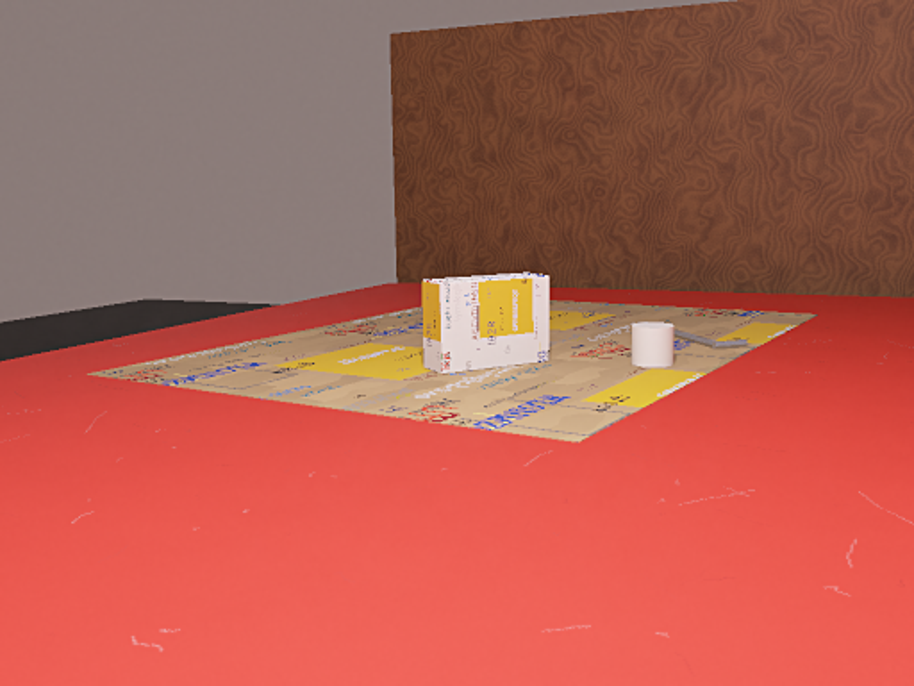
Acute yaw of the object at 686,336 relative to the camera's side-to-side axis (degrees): 74
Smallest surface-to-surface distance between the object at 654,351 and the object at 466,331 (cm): 5
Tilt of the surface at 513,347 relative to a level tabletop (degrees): 90
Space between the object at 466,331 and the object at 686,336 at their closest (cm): 12
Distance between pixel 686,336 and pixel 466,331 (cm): 19
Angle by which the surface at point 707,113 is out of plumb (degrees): 0
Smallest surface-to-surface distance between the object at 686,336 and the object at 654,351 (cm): 6
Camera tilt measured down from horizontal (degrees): 9
